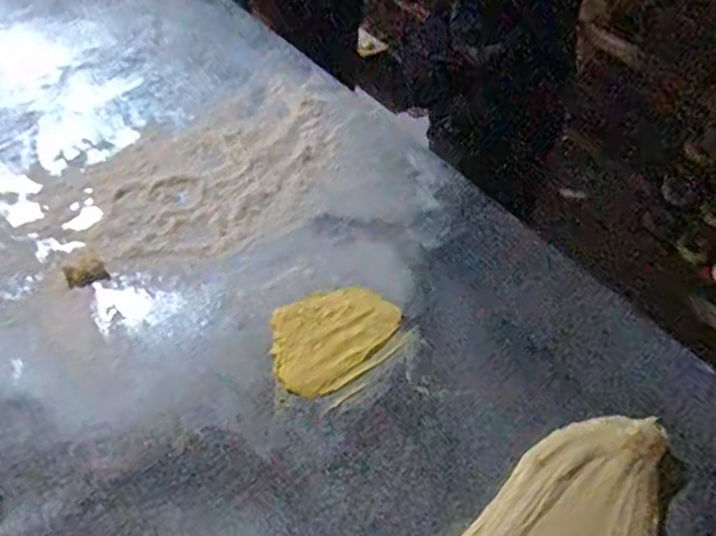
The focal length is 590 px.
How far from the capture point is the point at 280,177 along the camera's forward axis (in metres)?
0.743

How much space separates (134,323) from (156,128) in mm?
311

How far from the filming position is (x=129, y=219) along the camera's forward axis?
2.219 ft

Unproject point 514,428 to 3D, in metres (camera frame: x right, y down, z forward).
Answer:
(0.149, 0.153, 0.563)

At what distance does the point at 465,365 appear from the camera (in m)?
0.599

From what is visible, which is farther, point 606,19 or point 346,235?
point 606,19

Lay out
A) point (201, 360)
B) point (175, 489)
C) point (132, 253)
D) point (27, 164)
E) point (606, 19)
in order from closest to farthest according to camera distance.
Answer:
1. point (175, 489)
2. point (201, 360)
3. point (132, 253)
4. point (27, 164)
5. point (606, 19)

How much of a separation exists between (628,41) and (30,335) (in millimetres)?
825

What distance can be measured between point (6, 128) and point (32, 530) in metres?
0.526

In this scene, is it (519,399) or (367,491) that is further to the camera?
(519,399)

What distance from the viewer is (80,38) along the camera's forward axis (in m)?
0.860

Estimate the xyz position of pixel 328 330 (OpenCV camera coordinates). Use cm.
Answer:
(-3.0, 6.4, 60.4)

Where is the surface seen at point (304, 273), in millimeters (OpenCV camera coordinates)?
(-58, 6, 642)

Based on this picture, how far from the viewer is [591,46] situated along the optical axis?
0.825m

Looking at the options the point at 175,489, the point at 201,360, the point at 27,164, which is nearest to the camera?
the point at 175,489

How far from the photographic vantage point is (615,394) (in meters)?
0.601

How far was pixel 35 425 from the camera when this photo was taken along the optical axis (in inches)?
20.51

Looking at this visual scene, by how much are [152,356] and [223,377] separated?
73 mm

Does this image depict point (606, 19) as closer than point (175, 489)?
No

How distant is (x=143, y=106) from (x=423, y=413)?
565 mm

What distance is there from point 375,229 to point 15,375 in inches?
15.59

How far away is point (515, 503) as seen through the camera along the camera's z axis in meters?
0.497

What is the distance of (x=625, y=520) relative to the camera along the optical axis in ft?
1.640
